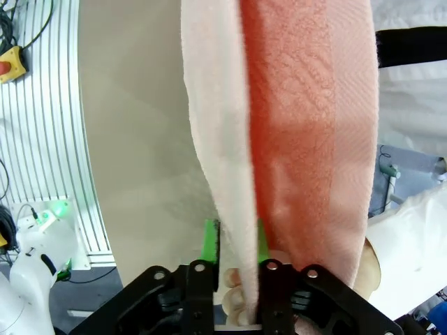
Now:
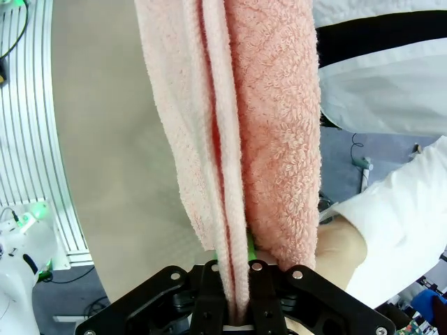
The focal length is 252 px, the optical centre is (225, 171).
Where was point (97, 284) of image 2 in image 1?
[115, 281]
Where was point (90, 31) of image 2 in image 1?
[122, 20]
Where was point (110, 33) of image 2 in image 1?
[144, 23]
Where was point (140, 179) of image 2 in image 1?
[173, 182]
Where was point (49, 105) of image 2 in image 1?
[74, 98]
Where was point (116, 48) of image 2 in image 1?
[151, 40]
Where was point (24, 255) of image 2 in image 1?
[42, 256]
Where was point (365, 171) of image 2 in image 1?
[392, 179]
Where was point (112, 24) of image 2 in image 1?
[146, 14]
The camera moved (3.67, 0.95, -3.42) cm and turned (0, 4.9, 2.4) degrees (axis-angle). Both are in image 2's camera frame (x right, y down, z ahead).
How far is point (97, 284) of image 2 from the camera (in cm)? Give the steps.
In image 1: (115, 281)
Lens distortion: too large to triangulate
Estimated depth ≈ 154.9 cm
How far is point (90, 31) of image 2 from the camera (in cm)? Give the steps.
In image 1: (122, 20)
Lens distortion: too large to triangulate
Estimated depth ≈ 41.6 cm
